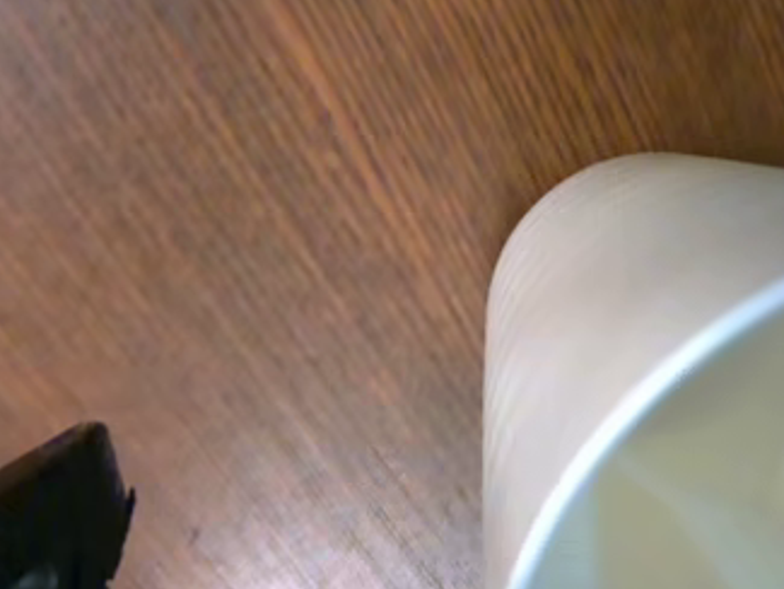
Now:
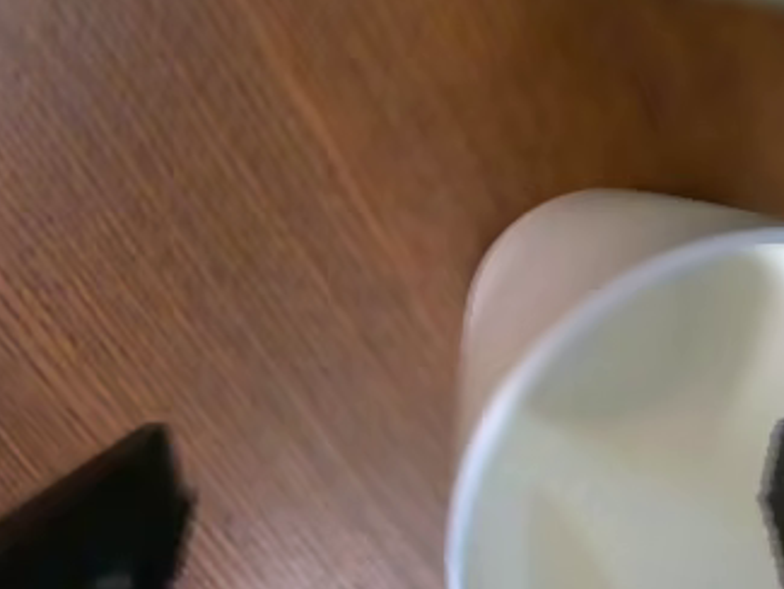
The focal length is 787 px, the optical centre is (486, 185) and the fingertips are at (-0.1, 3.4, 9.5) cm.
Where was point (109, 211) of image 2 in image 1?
[47, 165]
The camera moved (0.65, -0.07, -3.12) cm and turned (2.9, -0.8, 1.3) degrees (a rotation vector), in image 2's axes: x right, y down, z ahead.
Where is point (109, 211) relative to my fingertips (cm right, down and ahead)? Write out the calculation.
Match in image 1: (47, 165)
Lens distortion: small
Corrected for the turn = (47, 165) rotated by (-2.9, 0.8, -1.3) degrees = (61, 215)
Shift in x = 61 - 109 = -48 px
Pixels from centre = 61 - 486 = -425 px
Depth = (focal length * move right - pixels from centre * move ahead) / shift = (787 * 0.65 - (-425) * (-3.12)) / (-48) = (511.55 - 1326) / (-48) = -814.45 / (-48) = 17.0 cm
Right of the camera = (x - centre x) * depth / focal length = (109 - 486) * 17.0 / 787 = -8.1 cm
Down from the camera = (y - centre y) * depth / focal length = (211 - 185) * 17.0 / 787 = 0.6 cm
From the fingertips = (right, down, depth) - fingertips = (-8.1, 0.6, 17.0) - (-0.1, 3.4, 9.5) = (-8.0, -2.8, 7.5) cm
If I closed now, would that point be between the fingertips? no
